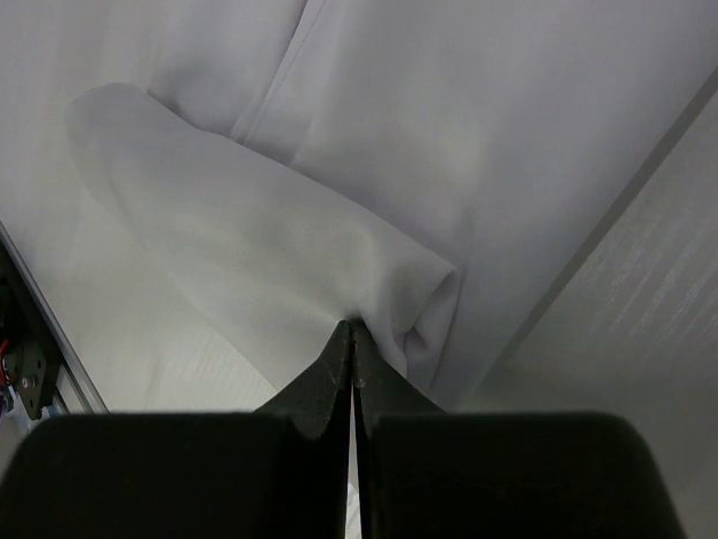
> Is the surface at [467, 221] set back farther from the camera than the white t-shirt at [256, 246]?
no
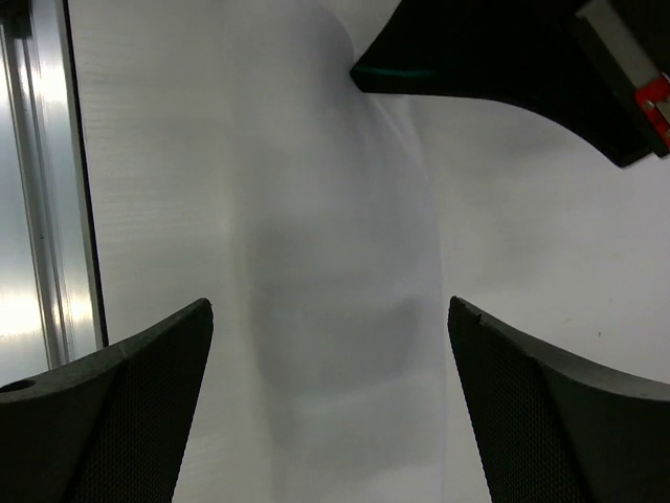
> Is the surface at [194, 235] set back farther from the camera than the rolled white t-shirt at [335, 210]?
no
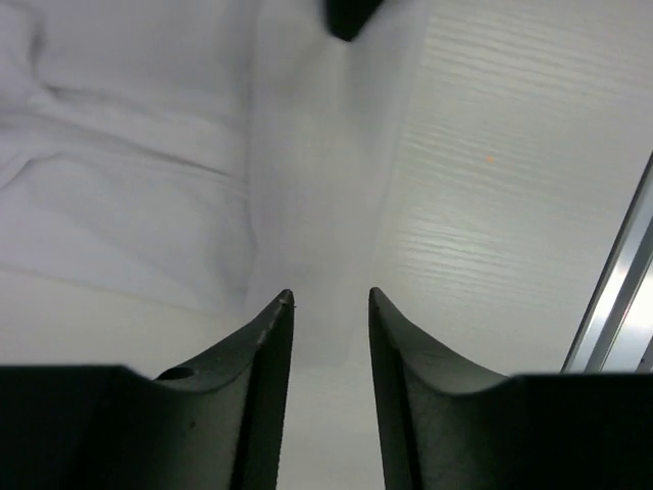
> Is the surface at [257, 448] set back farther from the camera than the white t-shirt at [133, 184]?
no
